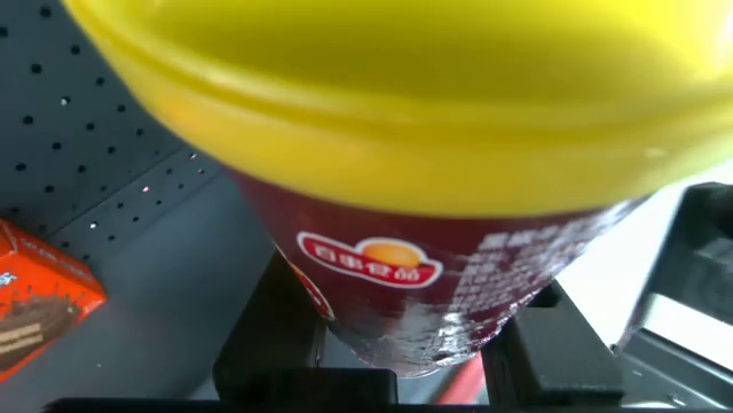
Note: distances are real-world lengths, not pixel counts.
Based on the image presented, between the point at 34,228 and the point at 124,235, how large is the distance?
6.5cm

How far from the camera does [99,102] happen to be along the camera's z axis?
264 millimetres

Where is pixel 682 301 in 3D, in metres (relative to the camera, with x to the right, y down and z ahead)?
(0.355, 0.099, 0.413)

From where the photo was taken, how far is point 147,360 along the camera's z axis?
0.293 m

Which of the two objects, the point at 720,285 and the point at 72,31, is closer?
the point at 72,31

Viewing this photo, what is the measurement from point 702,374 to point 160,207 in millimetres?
562

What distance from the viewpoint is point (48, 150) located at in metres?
0.258

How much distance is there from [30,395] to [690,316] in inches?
24.29

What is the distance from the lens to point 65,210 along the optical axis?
288mm

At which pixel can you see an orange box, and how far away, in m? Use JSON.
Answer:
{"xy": [34, 304], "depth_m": 0.263}

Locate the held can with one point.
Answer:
(425,275)

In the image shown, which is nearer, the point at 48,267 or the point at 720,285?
the point at 48,267

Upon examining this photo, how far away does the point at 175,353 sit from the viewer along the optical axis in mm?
296

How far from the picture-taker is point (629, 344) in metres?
0.406

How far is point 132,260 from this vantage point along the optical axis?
0.334 meters

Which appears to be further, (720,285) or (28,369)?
(720,285)

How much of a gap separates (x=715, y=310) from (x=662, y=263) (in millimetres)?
65

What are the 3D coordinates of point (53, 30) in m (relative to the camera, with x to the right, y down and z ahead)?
(-0.190, -0.111, 0.226)

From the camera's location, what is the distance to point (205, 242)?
343mm
